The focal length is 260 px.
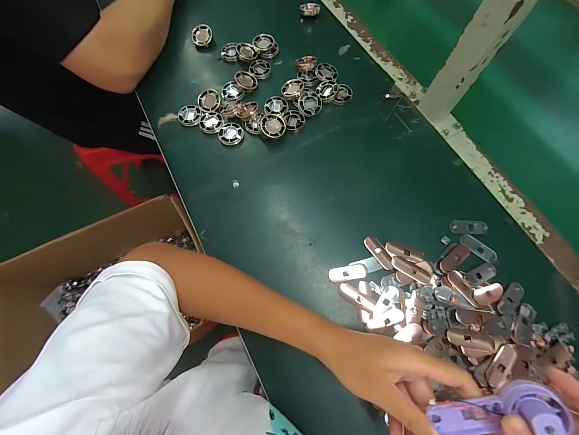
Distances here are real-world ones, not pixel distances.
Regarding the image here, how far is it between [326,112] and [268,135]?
112 millimetres

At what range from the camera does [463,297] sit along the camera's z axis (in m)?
0.318

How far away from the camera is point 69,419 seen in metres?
0.128

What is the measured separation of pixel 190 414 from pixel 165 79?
0.511 m

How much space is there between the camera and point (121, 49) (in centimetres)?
40.3

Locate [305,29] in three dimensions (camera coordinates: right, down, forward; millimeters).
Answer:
(31, -373, 509)

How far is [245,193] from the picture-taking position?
1.260 feet

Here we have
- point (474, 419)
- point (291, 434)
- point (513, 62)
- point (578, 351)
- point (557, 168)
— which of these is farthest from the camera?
point (513, 62)

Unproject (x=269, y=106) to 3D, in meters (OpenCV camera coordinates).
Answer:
(-0.032, -0.183, 0.424)

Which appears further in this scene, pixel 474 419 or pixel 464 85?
pixel 464 85

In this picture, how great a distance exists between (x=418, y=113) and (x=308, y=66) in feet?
0.661

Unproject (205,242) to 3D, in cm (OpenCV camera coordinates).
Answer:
(-11.8, 3.5, 36.1)

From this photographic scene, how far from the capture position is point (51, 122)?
2.111 feet

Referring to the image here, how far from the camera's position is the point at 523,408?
19.2 centimetres

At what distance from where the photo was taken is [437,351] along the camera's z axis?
0.301 meters

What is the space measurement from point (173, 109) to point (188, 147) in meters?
0.103

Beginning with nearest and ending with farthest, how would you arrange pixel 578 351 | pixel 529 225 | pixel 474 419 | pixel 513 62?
pixel 474 419, pixel 578 351, pixel 529 225, pixel 513 62

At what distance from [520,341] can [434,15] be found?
1.973 ft

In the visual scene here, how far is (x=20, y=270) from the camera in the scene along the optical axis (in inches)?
29.23

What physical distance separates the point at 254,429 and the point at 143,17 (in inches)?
23.53

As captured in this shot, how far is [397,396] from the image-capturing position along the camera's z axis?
0.712 ft

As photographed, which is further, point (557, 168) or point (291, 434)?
point (557, 168)

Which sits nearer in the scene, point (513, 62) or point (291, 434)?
point (291, 434)
